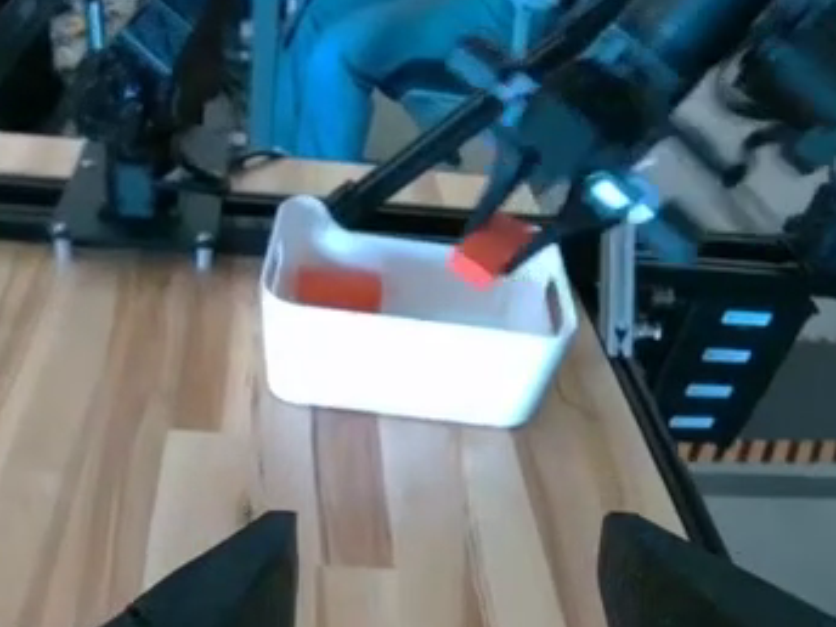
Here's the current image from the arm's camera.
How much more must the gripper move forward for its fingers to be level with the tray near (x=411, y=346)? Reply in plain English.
Moving straight along its axis, the tool tip reaches the level of the tray near (x=411, y=346) after 366 millimetres.
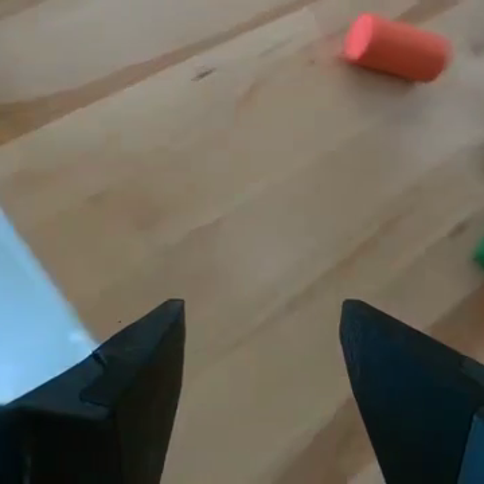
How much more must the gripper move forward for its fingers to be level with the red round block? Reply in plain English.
Moving straight along its axis, the tool tip reaches the level of the red round block after 205 millimetres.
